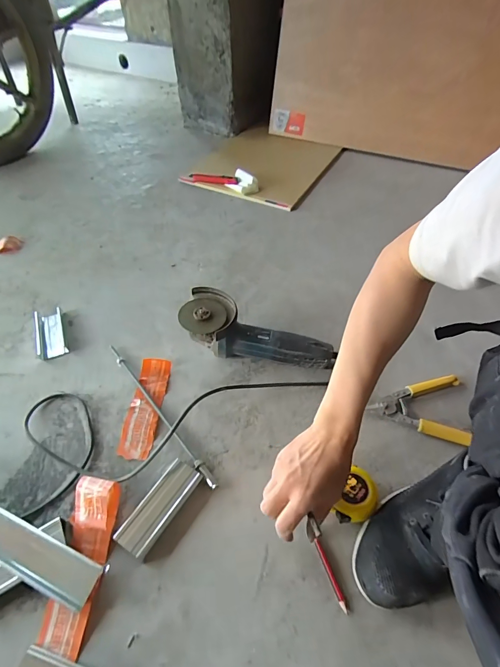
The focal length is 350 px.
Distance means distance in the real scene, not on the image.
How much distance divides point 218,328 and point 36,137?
43.29 inches

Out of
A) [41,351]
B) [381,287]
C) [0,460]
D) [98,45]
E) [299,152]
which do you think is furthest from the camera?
[98,45]

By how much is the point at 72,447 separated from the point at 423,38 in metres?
1.45

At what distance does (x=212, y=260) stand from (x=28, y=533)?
0.61 m

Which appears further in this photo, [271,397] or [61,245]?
[61,245]

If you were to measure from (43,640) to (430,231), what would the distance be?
0.62 metres

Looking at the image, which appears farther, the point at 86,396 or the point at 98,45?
the point at 98,45

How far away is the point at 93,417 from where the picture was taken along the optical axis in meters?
0.58

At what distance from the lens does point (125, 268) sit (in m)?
0.84

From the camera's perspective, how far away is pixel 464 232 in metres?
0.29

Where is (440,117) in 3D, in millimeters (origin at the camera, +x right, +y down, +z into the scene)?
(609, -688, 1122)

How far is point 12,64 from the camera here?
144.2 centimetres

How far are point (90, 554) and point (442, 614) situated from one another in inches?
17.49

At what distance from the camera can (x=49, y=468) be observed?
530mm

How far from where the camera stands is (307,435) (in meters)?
0.45

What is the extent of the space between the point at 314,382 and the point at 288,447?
0.635 feet

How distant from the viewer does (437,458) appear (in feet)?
1.78

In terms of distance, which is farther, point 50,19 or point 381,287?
point 50,19

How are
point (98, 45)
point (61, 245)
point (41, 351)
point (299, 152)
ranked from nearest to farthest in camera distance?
1. point (41, 351)
2. point (61, 245)
3. point (299, 152)
4. point (98, 45)

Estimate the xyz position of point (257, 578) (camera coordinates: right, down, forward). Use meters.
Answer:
(0.010, 0.309, 0.444)

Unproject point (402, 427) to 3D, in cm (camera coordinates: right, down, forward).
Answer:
(24.6, 15.2, 56.9)

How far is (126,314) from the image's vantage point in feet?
2.40

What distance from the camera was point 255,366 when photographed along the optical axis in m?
0.66
